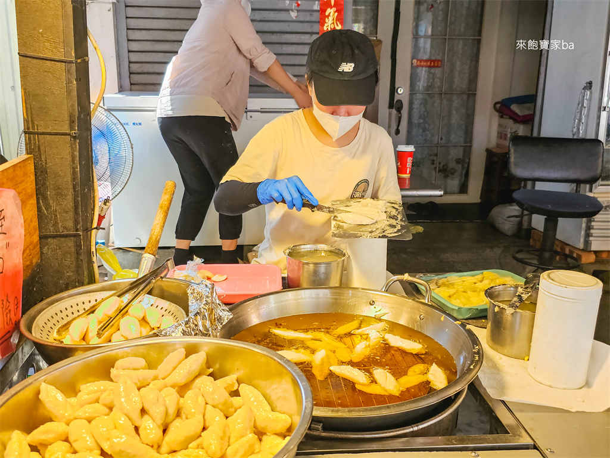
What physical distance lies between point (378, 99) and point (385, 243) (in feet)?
13.8

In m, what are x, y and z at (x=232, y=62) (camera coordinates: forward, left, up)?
(3.41, 0.51, 1.16)

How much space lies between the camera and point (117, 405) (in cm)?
75

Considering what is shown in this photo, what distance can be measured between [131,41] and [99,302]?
3.91 metres

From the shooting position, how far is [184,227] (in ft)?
12.8

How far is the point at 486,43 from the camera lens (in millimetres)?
5379

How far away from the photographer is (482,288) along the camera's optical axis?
1721 mm

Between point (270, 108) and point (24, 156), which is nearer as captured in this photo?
point (24, 156)

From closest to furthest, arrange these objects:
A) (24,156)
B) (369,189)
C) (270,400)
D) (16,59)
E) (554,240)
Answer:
(270,400), (24,156), (16,59), (369,189), (554,240)

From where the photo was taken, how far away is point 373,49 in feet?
6.05

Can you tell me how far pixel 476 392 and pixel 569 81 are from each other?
13.8 feet

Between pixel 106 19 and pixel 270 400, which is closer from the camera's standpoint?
pixel 270 400

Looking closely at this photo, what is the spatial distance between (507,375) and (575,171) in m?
3.17

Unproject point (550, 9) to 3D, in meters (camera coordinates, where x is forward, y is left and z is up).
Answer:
(4.69, -2.34, 2.09)

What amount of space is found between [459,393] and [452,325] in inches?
9.3

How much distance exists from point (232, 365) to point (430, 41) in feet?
17.1

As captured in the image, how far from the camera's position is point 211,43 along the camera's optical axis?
10.9 ft

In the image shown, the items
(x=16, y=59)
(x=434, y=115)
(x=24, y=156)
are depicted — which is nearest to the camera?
(x=24, y=156)

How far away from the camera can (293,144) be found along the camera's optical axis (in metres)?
2.02

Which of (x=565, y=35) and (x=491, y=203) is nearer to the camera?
(x=565, y=35)

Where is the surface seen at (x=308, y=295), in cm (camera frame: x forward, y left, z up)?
(139, -1, -19)

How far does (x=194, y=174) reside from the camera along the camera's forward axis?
383 cm

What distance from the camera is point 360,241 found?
1.48 meters
